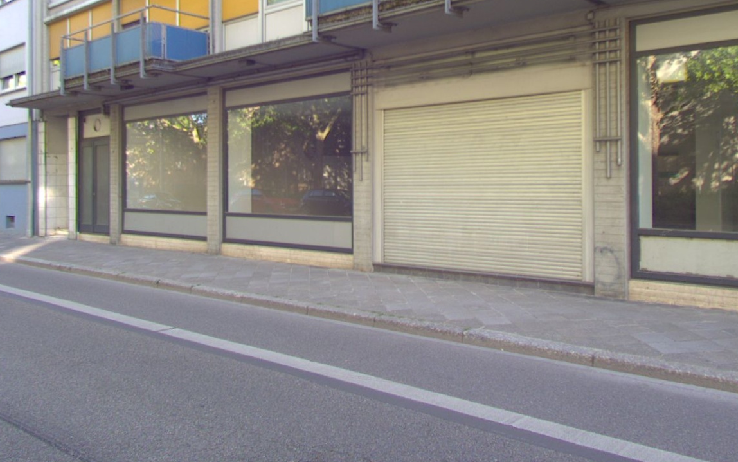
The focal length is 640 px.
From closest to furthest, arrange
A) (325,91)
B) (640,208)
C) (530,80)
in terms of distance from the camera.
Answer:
(640,208), (530,80), (325,91)

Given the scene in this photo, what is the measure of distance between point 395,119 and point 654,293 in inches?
176

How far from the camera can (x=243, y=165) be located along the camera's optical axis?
1336cm

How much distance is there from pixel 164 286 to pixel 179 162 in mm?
7334

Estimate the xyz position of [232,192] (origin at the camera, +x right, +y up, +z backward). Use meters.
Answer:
(-2.84, 0.77, -13.15)

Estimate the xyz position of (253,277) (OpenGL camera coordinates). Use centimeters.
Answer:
(-184, -72, -1025)

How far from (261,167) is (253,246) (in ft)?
22.7

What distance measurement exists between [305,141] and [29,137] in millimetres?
8105

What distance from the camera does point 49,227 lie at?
18173 mm

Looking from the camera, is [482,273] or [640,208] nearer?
[640,208]

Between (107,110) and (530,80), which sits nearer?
(530,80)

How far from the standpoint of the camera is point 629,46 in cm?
779

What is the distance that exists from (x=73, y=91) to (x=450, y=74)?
9161 mm

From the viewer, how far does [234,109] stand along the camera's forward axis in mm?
12653

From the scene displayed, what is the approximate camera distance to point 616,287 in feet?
26.6

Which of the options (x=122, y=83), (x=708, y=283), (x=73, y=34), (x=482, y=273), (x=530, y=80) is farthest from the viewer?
(x=73, y=34)

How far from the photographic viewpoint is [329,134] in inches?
838

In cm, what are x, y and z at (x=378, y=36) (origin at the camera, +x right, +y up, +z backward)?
(15, 279, -928)

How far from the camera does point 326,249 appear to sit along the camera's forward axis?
11202mm

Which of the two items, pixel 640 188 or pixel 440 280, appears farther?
pixel 440 280

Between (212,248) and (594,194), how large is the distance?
7802 millimetres

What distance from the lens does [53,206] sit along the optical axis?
18.2 meters

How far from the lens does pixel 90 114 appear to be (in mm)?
16379
